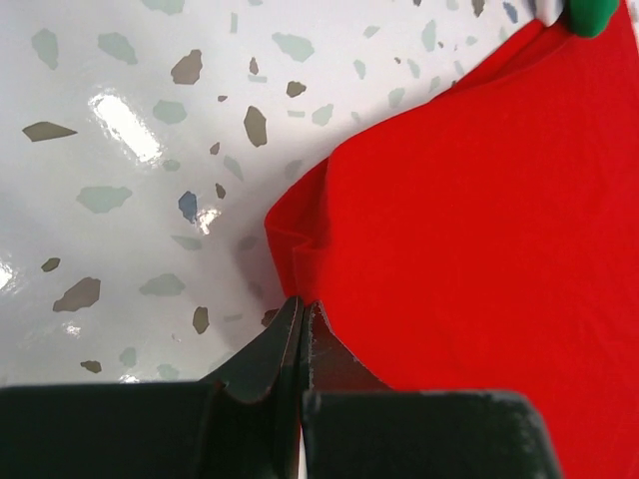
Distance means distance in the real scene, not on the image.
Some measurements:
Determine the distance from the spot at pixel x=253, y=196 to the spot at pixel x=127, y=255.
roughly 0.068m
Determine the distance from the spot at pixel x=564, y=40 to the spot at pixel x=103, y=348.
roughly 0.396m
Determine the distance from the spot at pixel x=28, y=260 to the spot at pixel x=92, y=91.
roughly 0.079m
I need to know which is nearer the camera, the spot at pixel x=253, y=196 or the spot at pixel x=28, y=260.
the spot at pixel x=28, y=260
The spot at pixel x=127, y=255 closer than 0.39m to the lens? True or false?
true
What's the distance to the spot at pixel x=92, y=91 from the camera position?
roughly 0.171m
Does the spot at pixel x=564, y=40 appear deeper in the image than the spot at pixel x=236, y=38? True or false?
true
